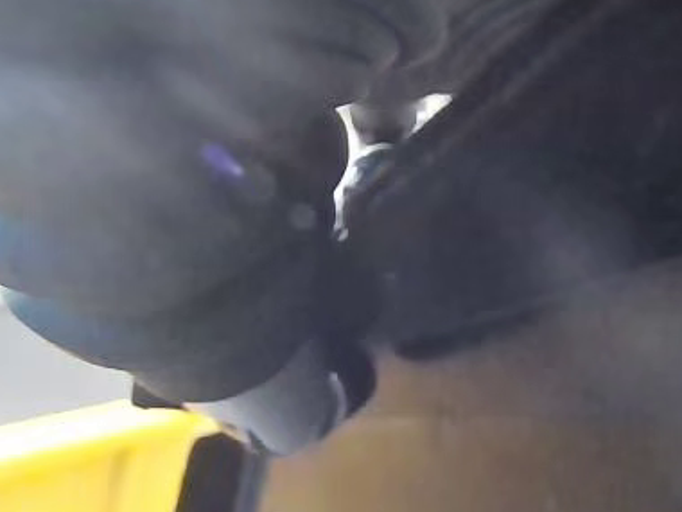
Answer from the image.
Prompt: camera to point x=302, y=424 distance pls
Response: Estimated at 0.089 meters.

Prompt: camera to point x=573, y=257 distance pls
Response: Estimated at 0.070 meters.

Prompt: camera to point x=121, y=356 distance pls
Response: Estimated at 0.073 meters.

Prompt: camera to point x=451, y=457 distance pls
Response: Estimated at 0.085 meters.

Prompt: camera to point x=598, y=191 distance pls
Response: Estimated at 0.068 meters.

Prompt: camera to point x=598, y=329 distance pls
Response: Estimated at 0.065 meters.

